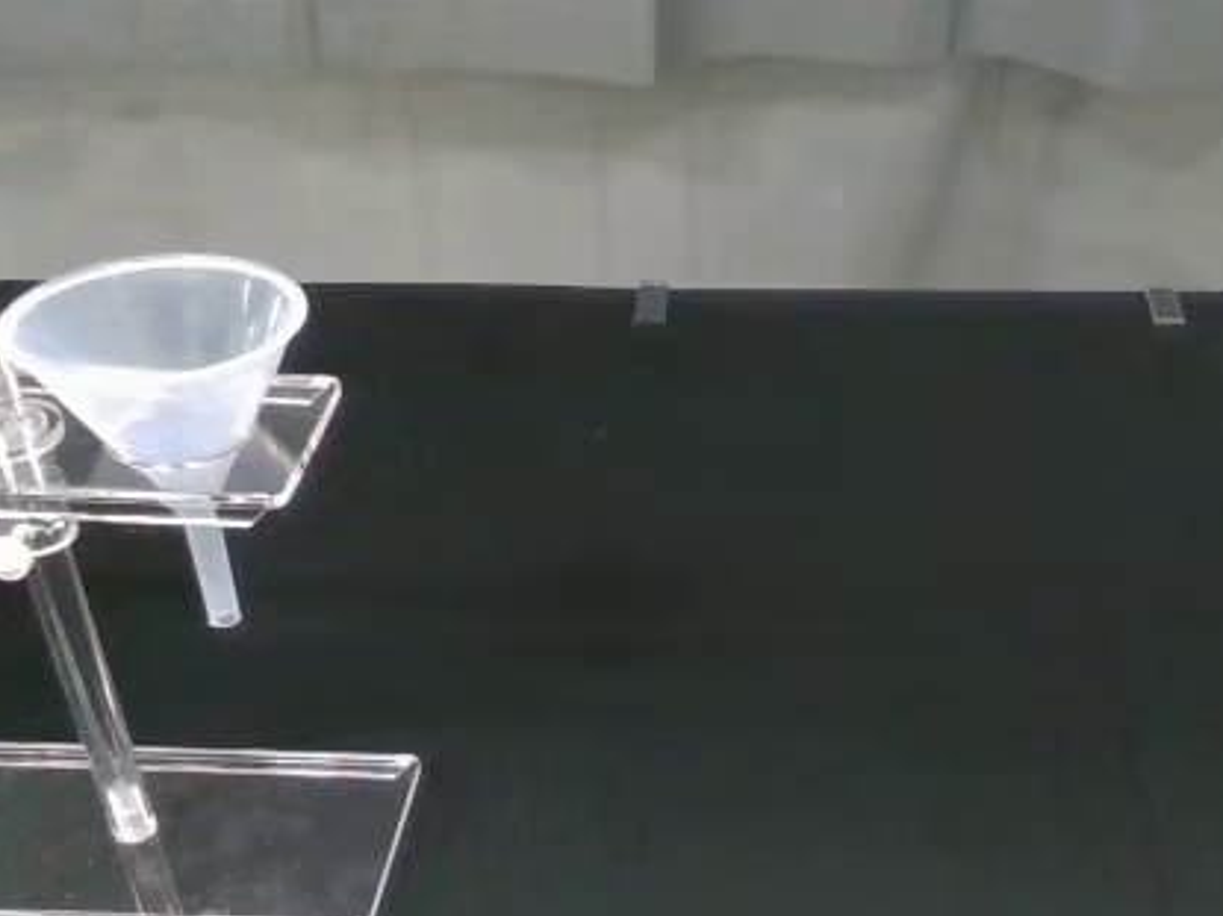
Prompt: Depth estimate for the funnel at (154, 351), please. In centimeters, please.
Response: 57.7 centimeters.

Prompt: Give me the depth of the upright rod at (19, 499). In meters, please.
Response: 0.552 meters.

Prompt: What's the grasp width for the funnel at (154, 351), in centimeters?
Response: 7.9 centimeters.

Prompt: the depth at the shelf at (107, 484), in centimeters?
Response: 55.6 centimeters.

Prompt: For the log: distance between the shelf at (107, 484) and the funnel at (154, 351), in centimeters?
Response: 5.0 centimeters.

